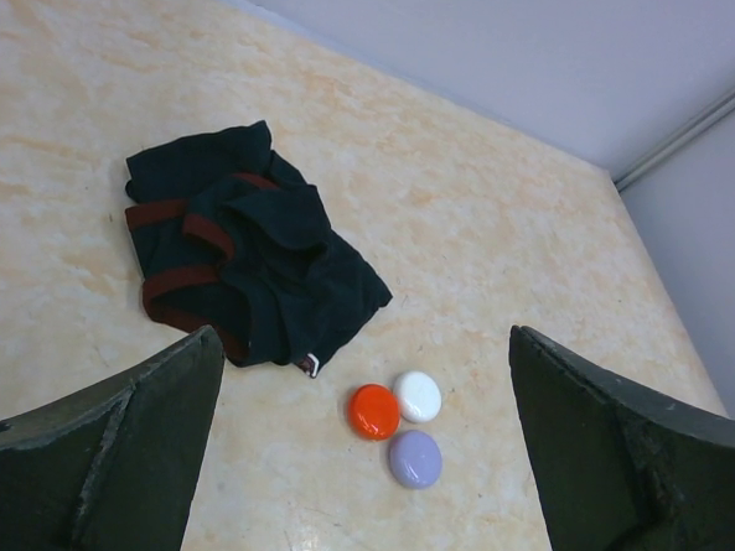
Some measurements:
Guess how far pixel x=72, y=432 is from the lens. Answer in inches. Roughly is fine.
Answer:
About 3 inches.
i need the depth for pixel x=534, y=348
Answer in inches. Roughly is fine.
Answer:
About 5 inches.
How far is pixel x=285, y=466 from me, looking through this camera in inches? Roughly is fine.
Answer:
About 15 inches.
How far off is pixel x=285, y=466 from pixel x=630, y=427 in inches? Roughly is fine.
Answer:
About 13 inches.
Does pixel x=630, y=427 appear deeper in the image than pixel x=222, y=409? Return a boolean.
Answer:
False
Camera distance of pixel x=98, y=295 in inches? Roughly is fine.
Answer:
About 15 inches.
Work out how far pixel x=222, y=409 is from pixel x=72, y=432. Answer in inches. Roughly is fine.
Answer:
About 12 inches.
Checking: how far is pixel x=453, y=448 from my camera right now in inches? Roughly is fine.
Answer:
About 18 inches.
